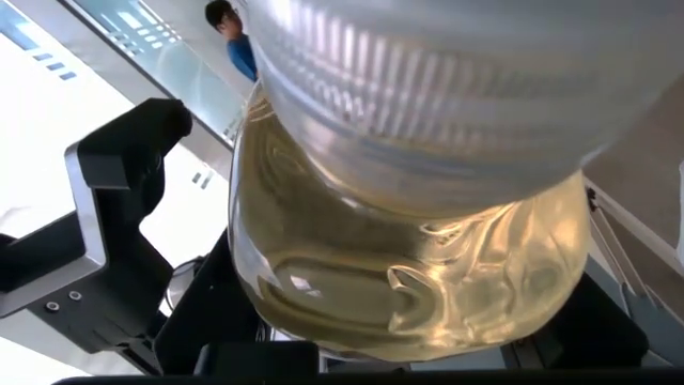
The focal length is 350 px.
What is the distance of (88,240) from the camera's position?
0.627 feet

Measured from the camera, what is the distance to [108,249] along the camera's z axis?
19.6 cm

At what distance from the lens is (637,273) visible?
887 millimetres
